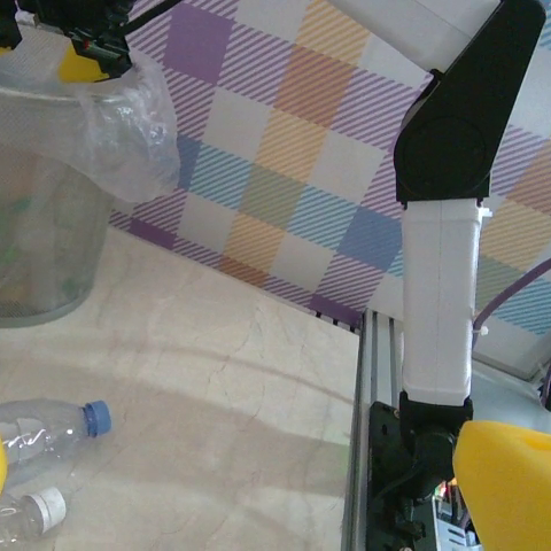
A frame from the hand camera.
Reading the photo as a north-up map, which of the blue cap at <98, 416> or the white cap at <49, 499> would you reach first when walking in from its southern edge?
the white cap
Which edge of the image, right or left, is the gripper closer to than the blue cap at <98, 416> is?
right
Would nudging the blue cap at <98, 416> a little to the right in the camera's view make the gap between the blue cap at <98, 416> and the gripper larger or smaller?
smaller
